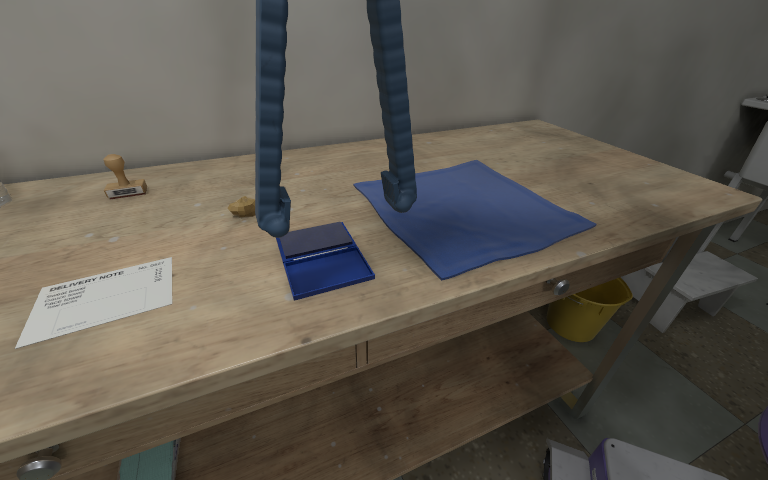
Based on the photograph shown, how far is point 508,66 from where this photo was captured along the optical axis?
1.00 meters

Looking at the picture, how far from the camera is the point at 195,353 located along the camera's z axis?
1.178ft

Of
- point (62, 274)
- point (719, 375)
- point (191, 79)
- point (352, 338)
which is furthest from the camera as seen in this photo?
point (719, 375)

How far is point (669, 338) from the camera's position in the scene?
1.50 metres

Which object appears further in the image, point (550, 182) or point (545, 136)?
point (545, 136)

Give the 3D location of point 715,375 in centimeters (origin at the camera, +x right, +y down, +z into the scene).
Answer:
(132.1, 54.0, 134.6)

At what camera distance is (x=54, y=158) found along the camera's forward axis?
2.272 feet

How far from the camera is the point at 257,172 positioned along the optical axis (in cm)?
33.4

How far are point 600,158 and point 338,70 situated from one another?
27.15 inches

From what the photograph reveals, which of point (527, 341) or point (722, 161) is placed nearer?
point (527, 341)

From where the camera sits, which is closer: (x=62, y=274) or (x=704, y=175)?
(x=62, y=274)

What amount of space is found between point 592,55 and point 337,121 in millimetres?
881

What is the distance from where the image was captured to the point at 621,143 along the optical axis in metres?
1.41

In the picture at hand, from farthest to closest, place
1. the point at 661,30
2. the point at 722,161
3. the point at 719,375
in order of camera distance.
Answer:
the point at 722,161, the point at 719,375, the point at 661,30

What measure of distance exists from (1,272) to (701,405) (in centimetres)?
194.4

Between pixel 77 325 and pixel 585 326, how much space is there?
1.58m

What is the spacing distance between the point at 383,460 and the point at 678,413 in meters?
1.12

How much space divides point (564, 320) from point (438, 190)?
1.10 metres

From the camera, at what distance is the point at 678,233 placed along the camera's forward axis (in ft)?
1.99

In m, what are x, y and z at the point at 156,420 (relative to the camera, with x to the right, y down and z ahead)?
(-0.284, 0.225, 0.421)

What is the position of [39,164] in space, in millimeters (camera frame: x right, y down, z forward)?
(-701, -154, 688)

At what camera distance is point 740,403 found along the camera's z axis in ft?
4.11

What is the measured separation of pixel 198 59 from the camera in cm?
70.0
